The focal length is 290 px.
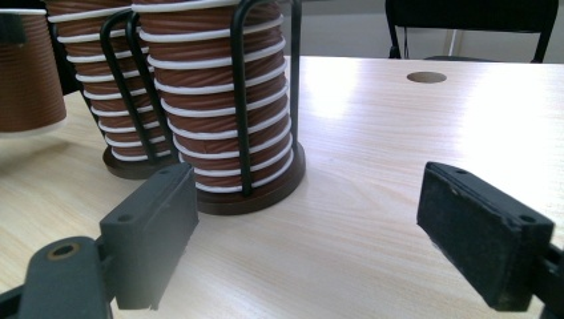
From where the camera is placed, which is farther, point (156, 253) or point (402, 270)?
point (402, 270)

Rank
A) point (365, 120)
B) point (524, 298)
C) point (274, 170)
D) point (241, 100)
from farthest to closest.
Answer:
point (365, 120) > point (274, 170) > point (241, 100) > point (524, 298)

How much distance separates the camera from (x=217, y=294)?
6.01 inches

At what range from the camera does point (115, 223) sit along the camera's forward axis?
6.3 cm

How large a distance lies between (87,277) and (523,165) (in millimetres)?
271

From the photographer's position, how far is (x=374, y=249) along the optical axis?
0.166 metres

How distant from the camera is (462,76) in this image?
37.9cm

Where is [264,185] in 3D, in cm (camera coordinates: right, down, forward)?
(-1.2, 1.9, 20.7)

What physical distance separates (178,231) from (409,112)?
11.27 inches

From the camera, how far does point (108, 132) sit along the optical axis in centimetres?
24.1

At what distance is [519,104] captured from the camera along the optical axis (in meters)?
0.296

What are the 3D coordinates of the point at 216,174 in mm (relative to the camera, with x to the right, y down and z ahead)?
(-44, 10, 193)

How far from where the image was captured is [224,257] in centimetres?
17.2

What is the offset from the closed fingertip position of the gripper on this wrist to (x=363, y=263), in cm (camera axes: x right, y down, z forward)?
(3.7, 5.1, 4.7)

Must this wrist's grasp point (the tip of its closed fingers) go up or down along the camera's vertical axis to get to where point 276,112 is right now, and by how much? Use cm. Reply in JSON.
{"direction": "up", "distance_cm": 3.7}

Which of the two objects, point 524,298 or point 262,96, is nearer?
point 524,298

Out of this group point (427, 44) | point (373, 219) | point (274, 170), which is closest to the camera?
point (373, 219)

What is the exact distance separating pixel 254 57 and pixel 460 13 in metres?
0.916

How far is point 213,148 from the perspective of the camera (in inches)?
7.23

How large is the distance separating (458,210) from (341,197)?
0.127 meters

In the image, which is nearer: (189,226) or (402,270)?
(189,226)

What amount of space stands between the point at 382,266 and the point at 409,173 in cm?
9.1

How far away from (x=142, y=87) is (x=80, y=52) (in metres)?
0.046

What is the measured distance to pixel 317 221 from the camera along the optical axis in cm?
18.9

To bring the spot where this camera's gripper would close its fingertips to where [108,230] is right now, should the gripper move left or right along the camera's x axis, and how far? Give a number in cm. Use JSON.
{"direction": "left", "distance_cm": 4.7}

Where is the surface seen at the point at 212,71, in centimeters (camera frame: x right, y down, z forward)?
(-3.8, -4.8, 15.8)

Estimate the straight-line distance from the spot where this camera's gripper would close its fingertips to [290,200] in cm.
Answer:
10.0
